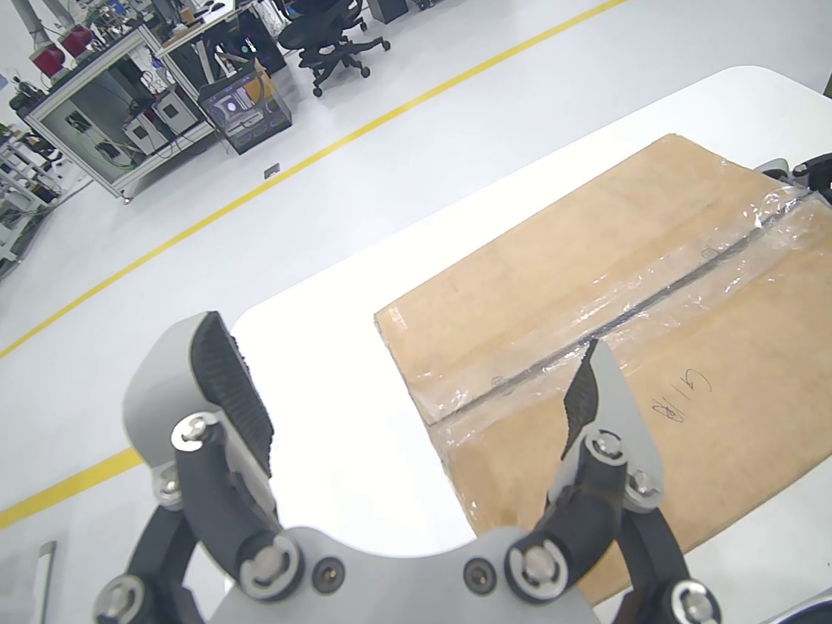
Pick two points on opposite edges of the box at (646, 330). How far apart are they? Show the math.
True span ≈ 24.4 cm
Edges: (564, 196), (754, 507)
Span in pixels = √((754 − 564)² + (507 − 196)²) = 364 px
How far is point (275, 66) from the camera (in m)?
3.284
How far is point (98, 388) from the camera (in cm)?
175.1
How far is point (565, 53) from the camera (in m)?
1.811
